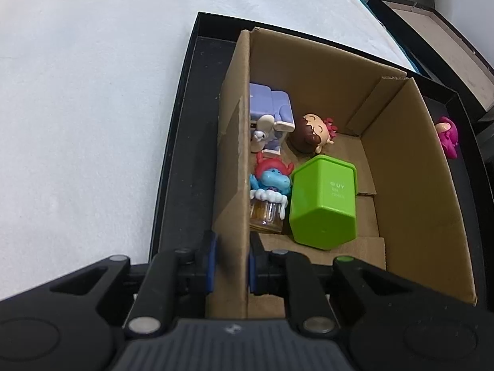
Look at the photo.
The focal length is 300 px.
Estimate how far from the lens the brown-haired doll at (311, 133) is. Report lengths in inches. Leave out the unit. 9.9
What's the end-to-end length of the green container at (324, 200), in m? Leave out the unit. 0.073
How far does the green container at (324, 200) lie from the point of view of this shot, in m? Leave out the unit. 0.193
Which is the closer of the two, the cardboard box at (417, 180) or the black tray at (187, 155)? cardboard box
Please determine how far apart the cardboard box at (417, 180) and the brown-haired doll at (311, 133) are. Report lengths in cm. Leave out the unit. 9.9
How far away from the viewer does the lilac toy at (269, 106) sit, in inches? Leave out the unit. 9.2
